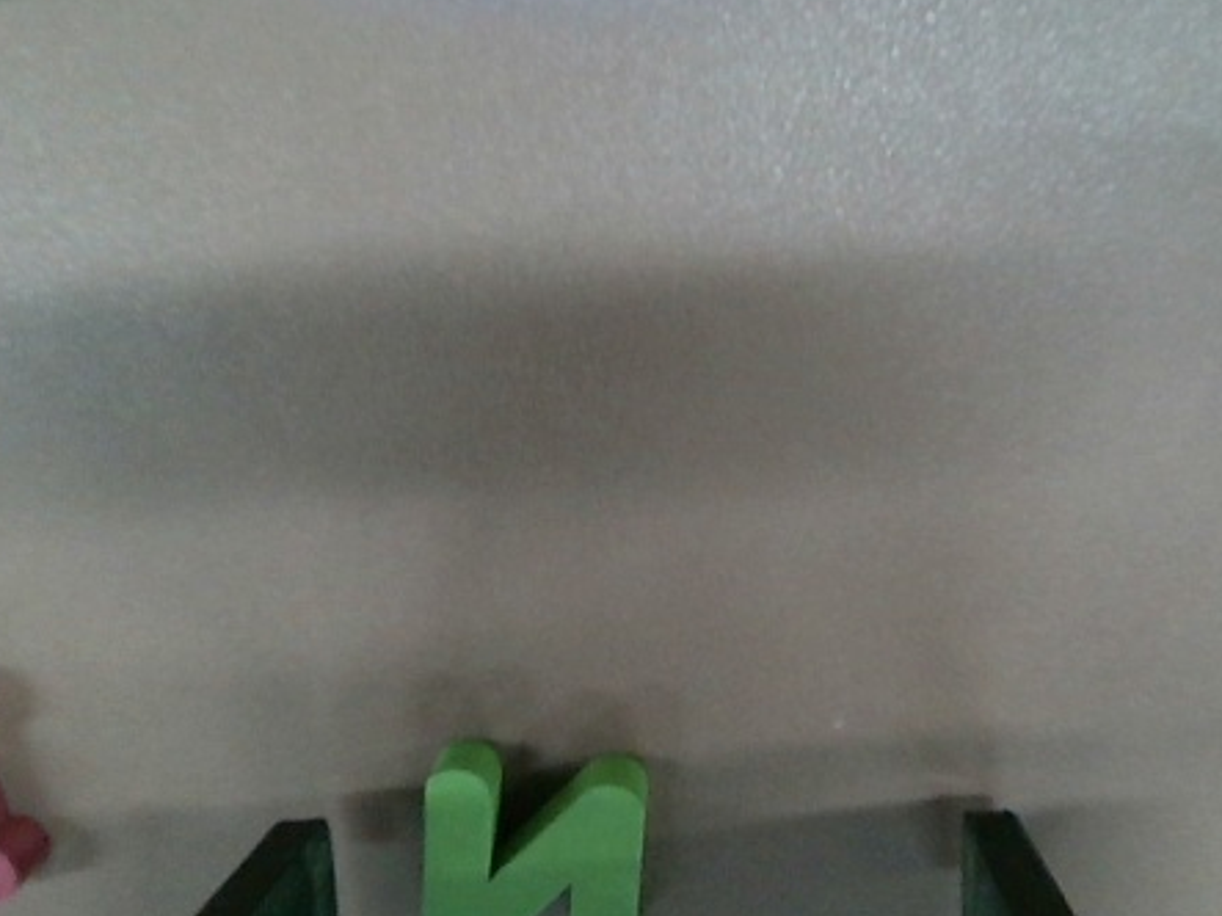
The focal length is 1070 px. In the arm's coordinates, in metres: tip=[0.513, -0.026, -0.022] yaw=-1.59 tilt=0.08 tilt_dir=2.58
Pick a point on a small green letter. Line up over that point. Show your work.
Small green letter: at (583, 842)
Going straight down, the gripper lands at: (649, 834)
Offset right in the image: about -0.006 m
Offset up in the image: about 0.011 m
Image right, in the arm's axes = (cos(yaw), sin(yaw)) = (cos(-1.59), sin(-1.59)) = (-0.019, -1.000)
Image up, in the arm's axes = (-sin(yaw), cos(yaw)) = (1.000, -0.019)
Move = offset right * image right + offset up * image up = -0.006 * (-0.019, -1.000) + 0.011 * (1.000, -0.019) = (0.011, 0.006) m
Goal = tip + move = (0.513, -0.026) + (0.011, 0.006) = (0.524, -0.020) m
Distance to move = sqrt(0.011^2 + 0.006^2) = 0.013 m
Lined up to begin with (within 0.02 m)? 0.013 < 0.02, so yes
